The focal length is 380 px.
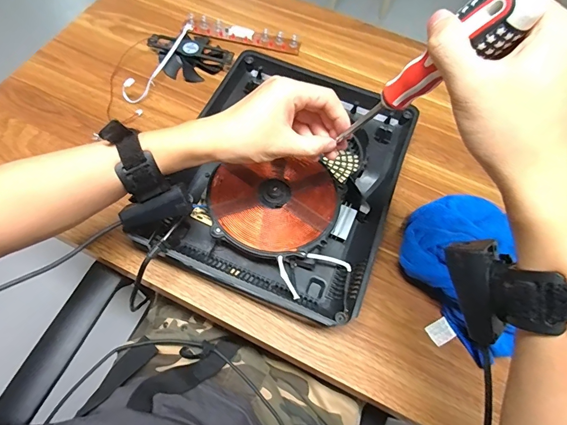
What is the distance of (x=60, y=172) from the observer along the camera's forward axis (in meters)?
0.311

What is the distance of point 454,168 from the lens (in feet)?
1.929

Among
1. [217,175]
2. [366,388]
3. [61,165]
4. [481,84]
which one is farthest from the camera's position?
[217,175]

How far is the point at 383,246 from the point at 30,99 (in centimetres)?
57.0

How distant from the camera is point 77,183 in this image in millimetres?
314

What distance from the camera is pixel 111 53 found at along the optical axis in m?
0.605

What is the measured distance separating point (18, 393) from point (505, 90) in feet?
1.925

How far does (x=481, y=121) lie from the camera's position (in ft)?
0.775

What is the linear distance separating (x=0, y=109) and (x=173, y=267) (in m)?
0.383

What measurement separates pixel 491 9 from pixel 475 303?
0.190 meters

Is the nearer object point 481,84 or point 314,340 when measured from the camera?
point 481,84

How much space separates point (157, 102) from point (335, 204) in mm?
334

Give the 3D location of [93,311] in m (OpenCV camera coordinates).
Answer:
(-0.267, 0.138, 0.505)

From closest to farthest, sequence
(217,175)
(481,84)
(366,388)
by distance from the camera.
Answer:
(481,84) → (366,388) → (217,175)

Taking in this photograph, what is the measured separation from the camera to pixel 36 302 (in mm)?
800

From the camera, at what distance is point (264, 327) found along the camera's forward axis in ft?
1.447

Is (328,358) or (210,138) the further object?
(328,358)

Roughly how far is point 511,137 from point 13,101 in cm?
64.7

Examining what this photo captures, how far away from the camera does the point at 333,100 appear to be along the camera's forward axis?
35.8 cm

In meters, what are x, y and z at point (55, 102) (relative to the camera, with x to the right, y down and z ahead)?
(-0.356, -0.170, 0.565)

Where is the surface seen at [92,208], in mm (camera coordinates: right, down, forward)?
(-177, -4, 335)

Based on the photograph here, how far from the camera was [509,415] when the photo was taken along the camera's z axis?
249 mm

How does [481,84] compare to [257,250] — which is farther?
[257,250]
